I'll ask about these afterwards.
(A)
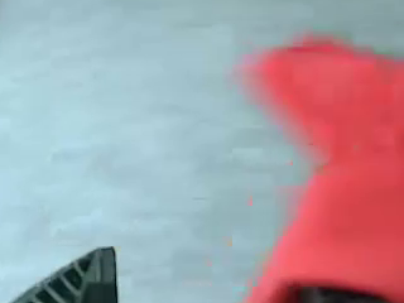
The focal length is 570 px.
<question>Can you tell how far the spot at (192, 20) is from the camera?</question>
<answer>34.2 cm</answer>
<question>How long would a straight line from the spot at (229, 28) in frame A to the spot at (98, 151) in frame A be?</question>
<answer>10.7 cm</answer>
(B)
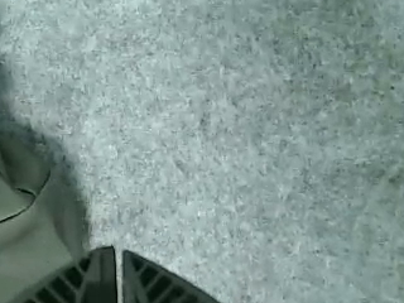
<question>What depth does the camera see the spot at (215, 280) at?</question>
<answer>26.7 cm</answer>
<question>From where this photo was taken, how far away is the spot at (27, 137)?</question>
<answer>26.3 cm</answer>
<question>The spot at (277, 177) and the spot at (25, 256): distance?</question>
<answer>11.8 cm</answer>
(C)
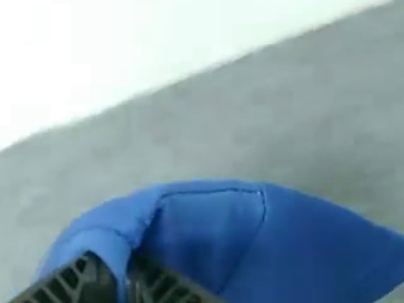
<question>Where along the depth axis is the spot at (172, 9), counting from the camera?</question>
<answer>43.5 cm</answer>
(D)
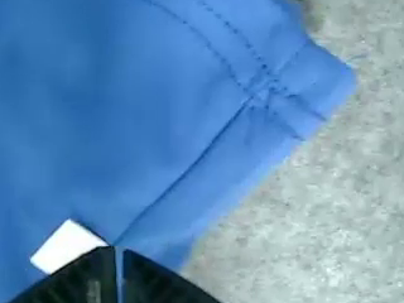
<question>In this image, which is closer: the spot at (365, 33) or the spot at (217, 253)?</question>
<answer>the spot at (365, 33)</answer>
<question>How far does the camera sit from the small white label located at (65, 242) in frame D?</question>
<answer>16.6 cm</answer>
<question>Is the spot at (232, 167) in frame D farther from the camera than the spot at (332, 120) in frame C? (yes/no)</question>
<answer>no</answer>
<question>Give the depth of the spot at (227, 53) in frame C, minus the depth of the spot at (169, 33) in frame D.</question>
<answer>33.7 cm</answer>
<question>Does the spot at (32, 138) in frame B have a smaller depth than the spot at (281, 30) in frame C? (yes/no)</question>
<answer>yes</answer>
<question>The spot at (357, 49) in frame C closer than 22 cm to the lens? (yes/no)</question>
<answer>no</answer>
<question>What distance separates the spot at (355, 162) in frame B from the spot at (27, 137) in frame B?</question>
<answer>15.2 cm</answer>
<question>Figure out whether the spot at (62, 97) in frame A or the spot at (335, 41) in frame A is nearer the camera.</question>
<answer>the spot at (335, 41) in frame A</answer>
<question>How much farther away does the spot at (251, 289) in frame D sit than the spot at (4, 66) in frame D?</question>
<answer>5.3 cm</answer>
